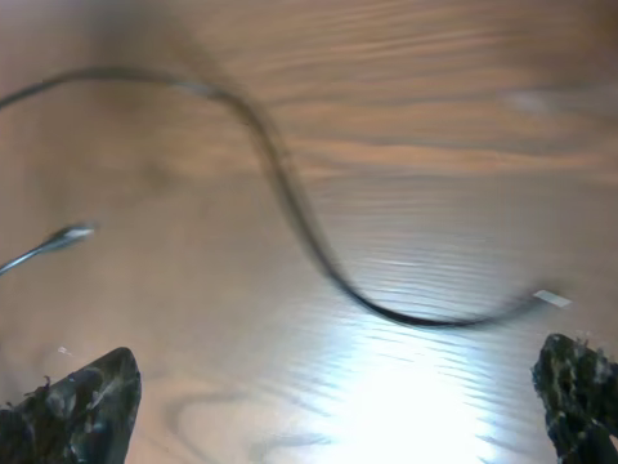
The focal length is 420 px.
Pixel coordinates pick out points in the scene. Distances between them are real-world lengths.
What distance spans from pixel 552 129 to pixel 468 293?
0.106 meters

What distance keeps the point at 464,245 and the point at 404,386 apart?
102mm

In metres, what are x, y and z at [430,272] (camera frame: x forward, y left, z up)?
(0.264, -0.078, -0.026)

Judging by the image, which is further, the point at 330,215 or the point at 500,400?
the point at 330,215

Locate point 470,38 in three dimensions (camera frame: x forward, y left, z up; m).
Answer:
(0.244, -0.097, 0.116)

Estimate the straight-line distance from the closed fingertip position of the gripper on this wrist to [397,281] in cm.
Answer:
18.8

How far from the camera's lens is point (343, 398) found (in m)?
0.299

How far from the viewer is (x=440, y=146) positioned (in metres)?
0.256

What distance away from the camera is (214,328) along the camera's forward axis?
35.4 cm

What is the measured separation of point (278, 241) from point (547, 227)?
0.595 ft

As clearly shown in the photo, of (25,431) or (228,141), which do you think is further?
(228,141)

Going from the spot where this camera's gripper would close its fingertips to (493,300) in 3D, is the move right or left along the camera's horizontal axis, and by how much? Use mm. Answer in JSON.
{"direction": "right", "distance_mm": 107}

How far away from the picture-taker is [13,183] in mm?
488

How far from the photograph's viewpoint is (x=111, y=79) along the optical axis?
0.399 meters

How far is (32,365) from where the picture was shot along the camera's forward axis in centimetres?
48.8

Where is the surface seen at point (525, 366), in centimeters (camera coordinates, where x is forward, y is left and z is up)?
(23.9, -12.8, -7.9)

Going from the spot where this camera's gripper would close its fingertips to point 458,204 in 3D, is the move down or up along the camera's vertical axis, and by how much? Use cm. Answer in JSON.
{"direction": "up", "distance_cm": 5.1}

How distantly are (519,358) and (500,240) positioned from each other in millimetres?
71

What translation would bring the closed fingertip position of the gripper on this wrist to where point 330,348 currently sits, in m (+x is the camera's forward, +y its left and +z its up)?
(0.206, -0.012, -0.050)

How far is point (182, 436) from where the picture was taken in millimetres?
379

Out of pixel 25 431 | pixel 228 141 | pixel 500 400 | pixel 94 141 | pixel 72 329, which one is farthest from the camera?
pixel 72 329

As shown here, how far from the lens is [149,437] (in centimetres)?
40.0

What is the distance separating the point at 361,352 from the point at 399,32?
0.704ft

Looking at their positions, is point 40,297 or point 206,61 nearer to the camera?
point 206,61

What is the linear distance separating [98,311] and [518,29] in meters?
0.430

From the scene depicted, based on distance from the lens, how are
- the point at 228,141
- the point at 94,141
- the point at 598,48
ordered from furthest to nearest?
the point at 94,141 → the point at 228,141 → the point at 598,48

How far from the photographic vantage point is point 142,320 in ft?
1.300
